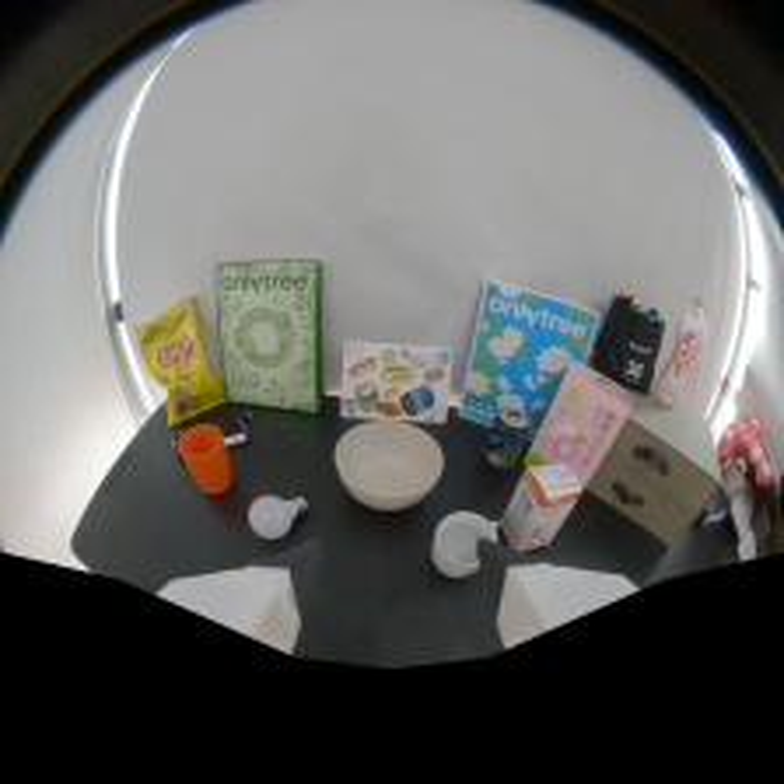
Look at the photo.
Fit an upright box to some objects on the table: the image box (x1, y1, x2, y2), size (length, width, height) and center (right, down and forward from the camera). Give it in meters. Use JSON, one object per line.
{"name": "white light bulb", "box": [248, 494, 308, 539], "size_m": [0.081, 0.046, 0.064], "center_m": [-0.147, 0.164, 0.361]}
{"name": "white cup", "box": [430, 511, 497, 578], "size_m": [0.080, 0.071, 0.073], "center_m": [0.082, 0.197, 0.332]}
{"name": "orange cup", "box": [178, 424, 231, 494], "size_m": [0.073, 0.073, 0.092], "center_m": [-0.283, 0.109, 0.400]}
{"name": "beige bowl", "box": [336, 424, 444, 511], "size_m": [0.149, 0.147, 0.078], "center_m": [-0.002, 0.118, 0.434]}

